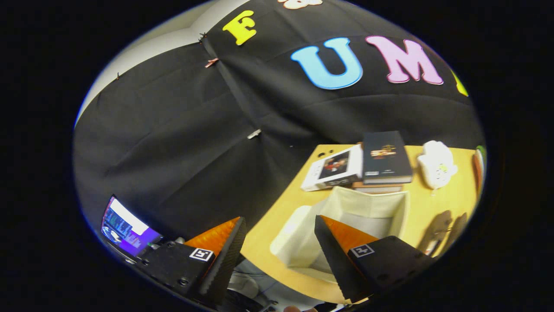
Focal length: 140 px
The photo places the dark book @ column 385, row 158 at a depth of 14.8 inches.
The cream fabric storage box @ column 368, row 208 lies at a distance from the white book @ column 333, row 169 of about 9.4 inches.
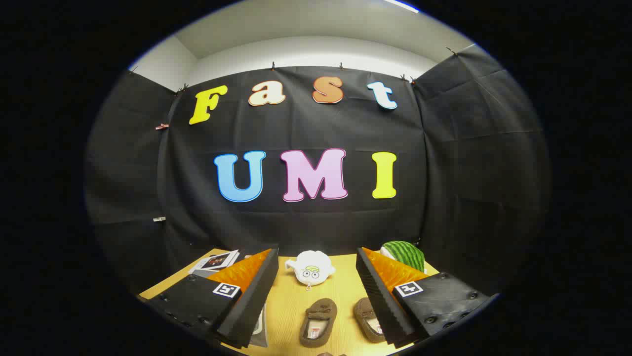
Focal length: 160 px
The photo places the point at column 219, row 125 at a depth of 31.8 inches.
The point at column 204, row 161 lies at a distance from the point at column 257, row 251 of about 27.7 inches.
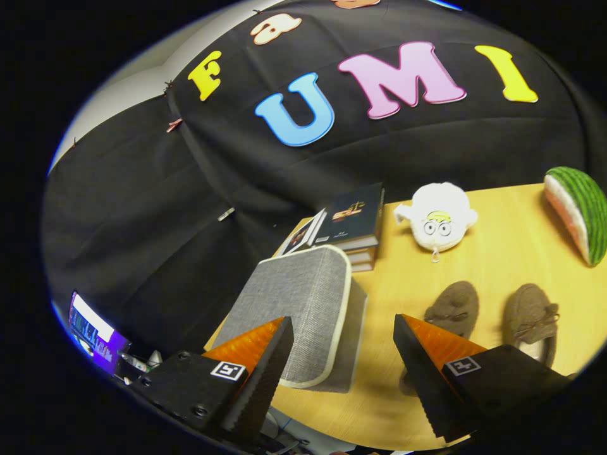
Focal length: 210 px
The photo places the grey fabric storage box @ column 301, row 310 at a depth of 10.2 inches.
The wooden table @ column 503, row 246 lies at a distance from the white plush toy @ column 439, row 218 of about 6.8 inches.
